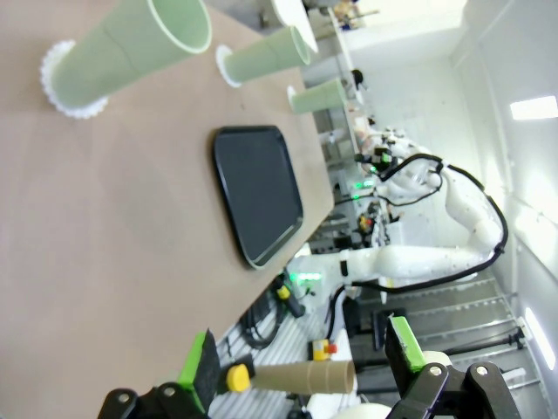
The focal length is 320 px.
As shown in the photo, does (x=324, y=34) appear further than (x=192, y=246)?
Yes

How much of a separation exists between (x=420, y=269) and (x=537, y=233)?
3232 mm

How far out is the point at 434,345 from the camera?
11.491 ft

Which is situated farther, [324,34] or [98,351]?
[324,34]

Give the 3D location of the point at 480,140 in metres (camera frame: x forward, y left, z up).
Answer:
(3.786, -2.856, 1.044)

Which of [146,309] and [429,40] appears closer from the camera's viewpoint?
[146,309]

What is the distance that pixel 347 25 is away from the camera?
3417 mm

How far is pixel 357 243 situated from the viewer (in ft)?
7.925

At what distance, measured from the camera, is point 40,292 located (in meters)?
0.219

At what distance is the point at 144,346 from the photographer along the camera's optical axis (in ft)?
1.030

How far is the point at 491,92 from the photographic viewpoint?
319.7 cm

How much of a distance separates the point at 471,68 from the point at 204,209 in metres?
4.525

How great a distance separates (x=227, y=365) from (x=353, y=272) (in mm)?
533

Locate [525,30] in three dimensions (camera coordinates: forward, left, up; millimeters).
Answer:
(2105, -2502, 1865)

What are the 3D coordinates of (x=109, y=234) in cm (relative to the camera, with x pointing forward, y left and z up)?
(30.5, 18.0, -2.1)

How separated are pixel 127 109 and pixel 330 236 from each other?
99.59 inches

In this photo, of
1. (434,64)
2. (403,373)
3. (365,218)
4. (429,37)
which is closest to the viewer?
(403,373)

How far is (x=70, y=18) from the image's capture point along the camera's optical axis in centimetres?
26.3

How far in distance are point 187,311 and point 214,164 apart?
0.791 feet

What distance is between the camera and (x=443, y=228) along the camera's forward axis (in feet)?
13.367

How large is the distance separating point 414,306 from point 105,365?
178.55 inches

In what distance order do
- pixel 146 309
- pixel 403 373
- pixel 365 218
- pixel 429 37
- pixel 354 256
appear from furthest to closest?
pixel 429 37
pixel 365 218
pixel 354 256
pixel 146 309
pixel 403 373

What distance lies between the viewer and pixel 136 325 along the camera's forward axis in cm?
31.2
